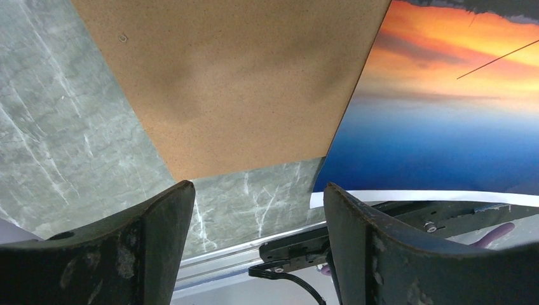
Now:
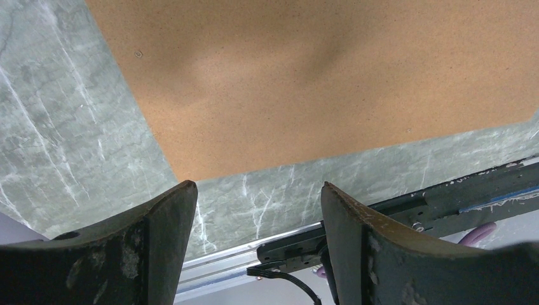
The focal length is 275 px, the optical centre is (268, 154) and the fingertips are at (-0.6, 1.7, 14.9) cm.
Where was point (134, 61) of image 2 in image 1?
[118, 46]
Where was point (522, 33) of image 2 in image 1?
out of view
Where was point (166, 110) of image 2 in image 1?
[158, 103]
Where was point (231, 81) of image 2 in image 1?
[230, 70]
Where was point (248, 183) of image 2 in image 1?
[250, 181]
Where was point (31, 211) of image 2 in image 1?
[18, 209]
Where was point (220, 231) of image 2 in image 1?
[221, 229]
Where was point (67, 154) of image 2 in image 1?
[51, 150]
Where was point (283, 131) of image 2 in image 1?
[289, 126]
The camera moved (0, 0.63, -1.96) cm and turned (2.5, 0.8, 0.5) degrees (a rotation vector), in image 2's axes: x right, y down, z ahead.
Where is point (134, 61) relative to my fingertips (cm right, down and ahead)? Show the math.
In image 1: (118, 46)
Lens distortion: small
Corrected for the turn = (118, 46) rotated by (-2.5, -0.8, -0.5) degrees = (115, 60)
Shift in x = 115 - 134 = -19 px
Pixels from centre = 115 - 268 = -153 px
Depth = (focal length * move right - pixels from centre * move ahead) / shift = (275 * 0 - (-153) * (-1.96)) / (-19) = (0 - 299.88) / (-19) = -299.88 / (-19) = 15.8 cm
Right of the camera = (x - centre x) * depth / focal length = (134 - 268) * 15.8 / 275 = -7.7 cm
Down from the camera = (y - centre y) * depth / focal length = (61 - 154) * 15.8 / 275 = -5.3 cm
Offset = (right, down, depth) - fingertips = (-7.7, -5.3, 15.8) - (-0.6, 1.7, 14.9) = (-7.1, -7.0, 0.9) cm
Is that point where the fingertips would close? no
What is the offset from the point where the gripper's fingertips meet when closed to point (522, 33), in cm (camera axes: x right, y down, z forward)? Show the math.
In image 1: out of view, so can't triangulate
Depth ≈ 18.6 cm
Right of the camera ≈ 17.4 cm
Down from the camera ≈ -8.2 cm
Offset = (right, down, depth) - fingertips = (17.4, -8.2, 18.6) - (-0.6, 1.7, 14.9) = (18.0, -9.9, 3.7) cm
Is that point where the fingertips would close? no
